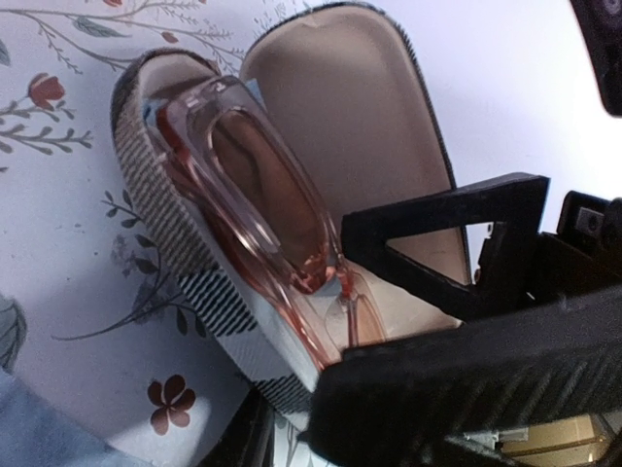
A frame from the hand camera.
Does the gripper lie to the left of the open case seen at (156, 186)? Write 1 for yes and 0 for no. Answer: 0
If the robot picked up the lid seen at (360, 127), would it need to carry it left or right to reach the open case seen at (156, 186)? Answer: left
fingertips past the lid seen at (360, 127) after moving the gripper 8 centimetres forward? Write 1 for yes and 0 for no. Answer: 1
Would a robot that picked up the lid seen at (360, 127) and carried it to the open case seen at (156, 186) need to move it farther from the camera or closer to the camera? Answer: closer
